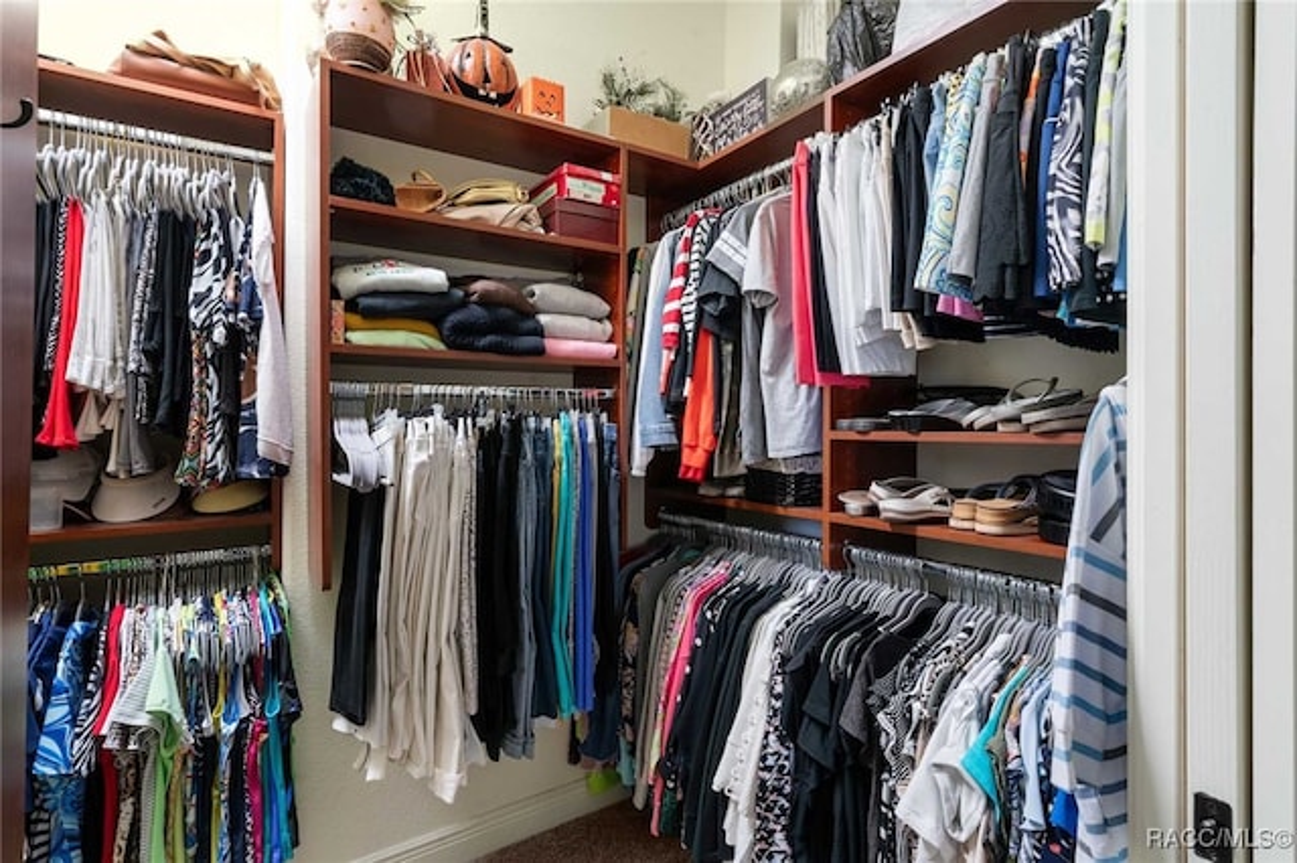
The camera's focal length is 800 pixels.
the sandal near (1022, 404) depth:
1.56 m.
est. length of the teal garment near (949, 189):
0.45 m.
